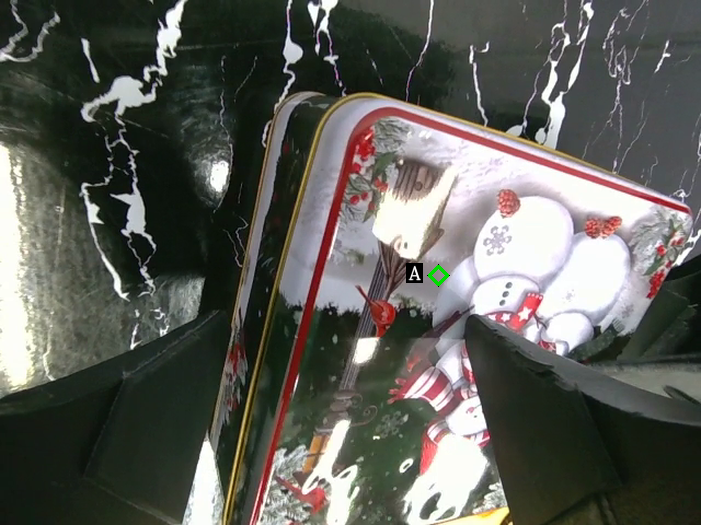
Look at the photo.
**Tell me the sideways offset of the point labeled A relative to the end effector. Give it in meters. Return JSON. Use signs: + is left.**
{"left_m": -0.029}

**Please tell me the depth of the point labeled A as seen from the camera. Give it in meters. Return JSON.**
{"estimate_m": 0.135}

